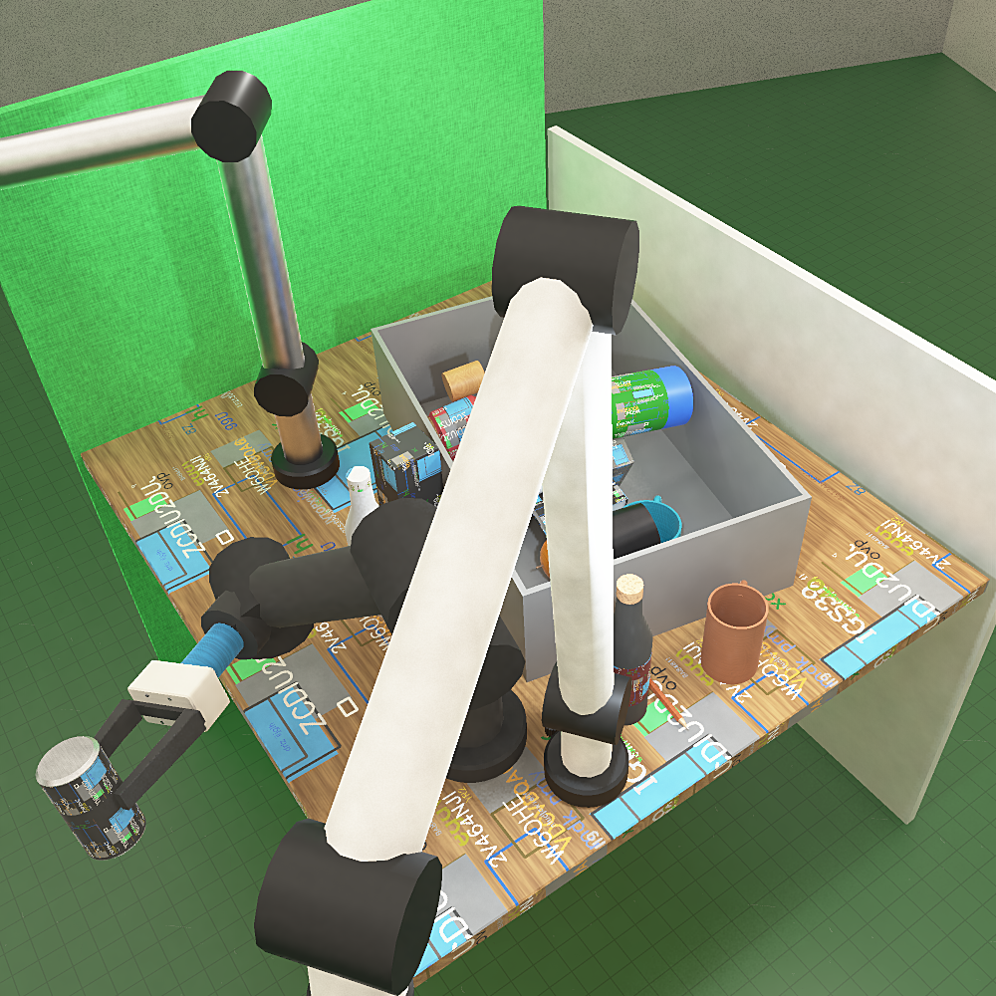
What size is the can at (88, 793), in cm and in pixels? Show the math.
True size ≈ 13.3 cm
Edge pixels: (56, 745), (127, 851)
Apparent size = √((127 - 56)² + (851 - 745)²) = 128 px
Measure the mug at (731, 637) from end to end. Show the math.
True size ≈ 13.2 cm
Edge pixels: (724, 682), (742, 581)
Apparent size = √((742 - 724)² + (682 - 581)²) = 103 px
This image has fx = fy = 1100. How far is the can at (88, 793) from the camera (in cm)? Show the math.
Distance = focal length × true size / apparent size = 1100 × 13.3 / 128 = 114.3 cm
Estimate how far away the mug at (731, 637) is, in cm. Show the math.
Distance = focal length × true size / apparent size = 1100 × 13.2 / 103 = 141.0 cm
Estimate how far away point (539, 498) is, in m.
1.53
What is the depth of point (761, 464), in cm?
148.4
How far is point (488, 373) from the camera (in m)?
0.72
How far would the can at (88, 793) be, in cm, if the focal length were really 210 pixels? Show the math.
Distance = focal length × true size / apparent size = 210 × 13.3 / 128 = 21.8 cm
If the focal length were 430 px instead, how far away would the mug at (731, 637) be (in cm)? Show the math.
Distance = focal length × true size / apparent size = 430 × 13.2 / 103 = 55.1 cm
